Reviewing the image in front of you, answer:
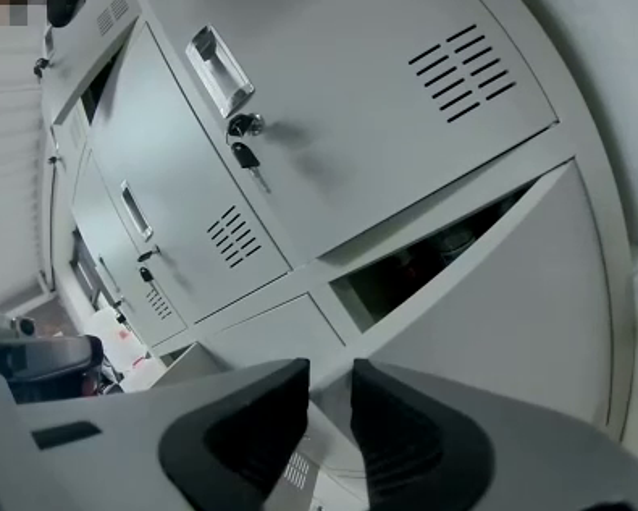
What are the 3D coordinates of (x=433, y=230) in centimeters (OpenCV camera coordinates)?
(10.1, -2.2, 20.1)

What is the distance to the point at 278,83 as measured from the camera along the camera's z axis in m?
0.191

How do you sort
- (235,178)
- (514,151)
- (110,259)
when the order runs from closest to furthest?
(514,151) < (235,178) < (110,259)

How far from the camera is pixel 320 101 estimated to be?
185mm

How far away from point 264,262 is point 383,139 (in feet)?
0.631

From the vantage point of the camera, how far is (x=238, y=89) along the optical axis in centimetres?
20.4

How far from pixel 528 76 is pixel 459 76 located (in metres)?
0.057

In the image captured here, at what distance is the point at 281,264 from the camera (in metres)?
0.283

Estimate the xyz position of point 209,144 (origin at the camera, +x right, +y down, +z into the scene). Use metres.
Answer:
(-0.130, -0.127, 0.258)

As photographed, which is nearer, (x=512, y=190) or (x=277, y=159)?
(x=512, y=190)

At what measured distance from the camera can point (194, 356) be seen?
0.418 meters

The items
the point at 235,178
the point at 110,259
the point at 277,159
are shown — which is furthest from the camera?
the point at 110,259

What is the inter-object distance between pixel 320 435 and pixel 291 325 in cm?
28.0

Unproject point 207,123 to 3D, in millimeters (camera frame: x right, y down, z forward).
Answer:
(-131, -150, 249)

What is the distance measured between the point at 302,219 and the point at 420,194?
4.34 inches

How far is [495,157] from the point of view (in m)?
0.155

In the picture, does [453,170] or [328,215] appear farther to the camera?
[328,215]

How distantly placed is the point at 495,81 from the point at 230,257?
336 mm

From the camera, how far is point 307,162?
20.9 centimetres

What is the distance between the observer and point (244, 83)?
0.655ft

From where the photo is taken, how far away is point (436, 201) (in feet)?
0.617

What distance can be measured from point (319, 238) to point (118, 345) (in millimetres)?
1972

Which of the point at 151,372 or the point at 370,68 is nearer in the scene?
the point at 370,68
